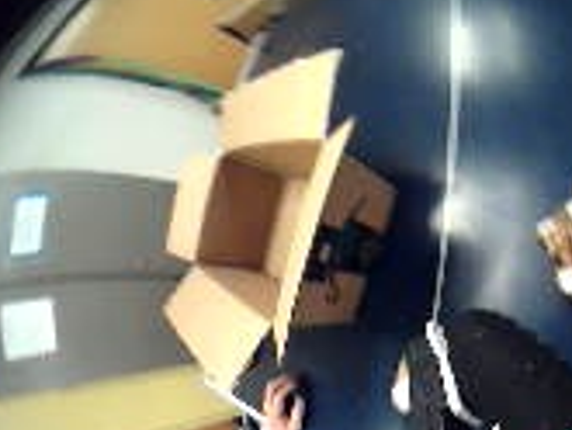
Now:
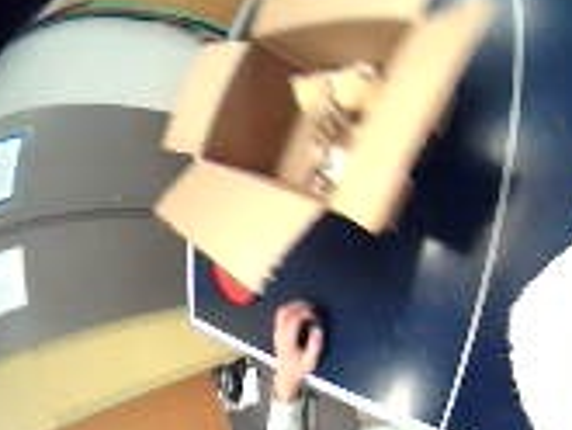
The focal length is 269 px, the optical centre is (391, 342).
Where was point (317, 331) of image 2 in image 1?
[299, 401]
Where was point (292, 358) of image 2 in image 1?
[280, 424]
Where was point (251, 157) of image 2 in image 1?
[241, 254]
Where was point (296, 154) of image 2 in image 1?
[275, 251]
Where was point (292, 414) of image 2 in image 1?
out of view
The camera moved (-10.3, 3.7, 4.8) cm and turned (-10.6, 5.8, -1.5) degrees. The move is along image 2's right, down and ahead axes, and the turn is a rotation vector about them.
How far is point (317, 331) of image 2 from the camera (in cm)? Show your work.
Match in image 1: (299, 401)
Lens distortion: small
Without the rotation = (299, 401) rotated by (10.6, -5.8, 1.5) degrees = (269, 349)
Parallax in x = 269 - 317 = -48 px
Pixels from centre = 269 - 391 = -122 px
Depth = (focal length * move right - pixels from centre * move ahead) / parallax = (269 * (-10.3) - (-122) * 4.8) / (-48) = (-2770.7 - (-585.6)) / (-48) = -2185.1 / (-48) = 45.5 cm
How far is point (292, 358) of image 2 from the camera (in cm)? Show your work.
Match in image 1: (280, 424)
Lens distortion: too large to triangulate
Depth: about 45.3 cm
